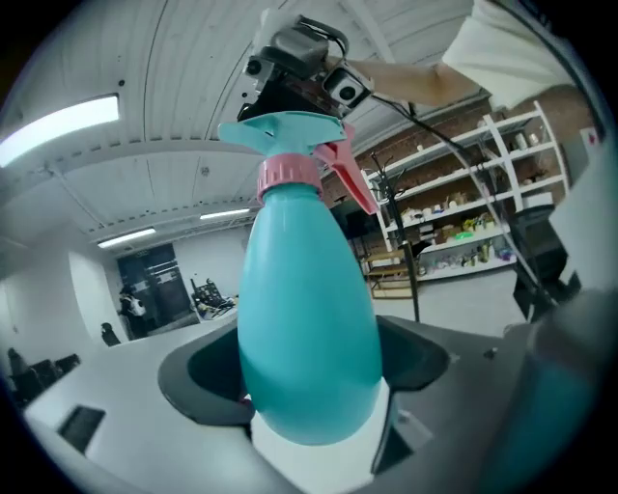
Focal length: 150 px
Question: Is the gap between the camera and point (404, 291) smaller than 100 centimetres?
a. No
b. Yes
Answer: a

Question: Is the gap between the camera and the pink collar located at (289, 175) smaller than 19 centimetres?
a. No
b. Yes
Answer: b

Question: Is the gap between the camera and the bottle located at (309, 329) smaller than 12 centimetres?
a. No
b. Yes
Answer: b

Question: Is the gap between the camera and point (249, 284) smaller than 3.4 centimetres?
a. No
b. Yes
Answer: a

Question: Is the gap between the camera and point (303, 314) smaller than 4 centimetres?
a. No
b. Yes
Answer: a

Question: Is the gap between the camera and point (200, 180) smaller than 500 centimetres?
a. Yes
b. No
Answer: a

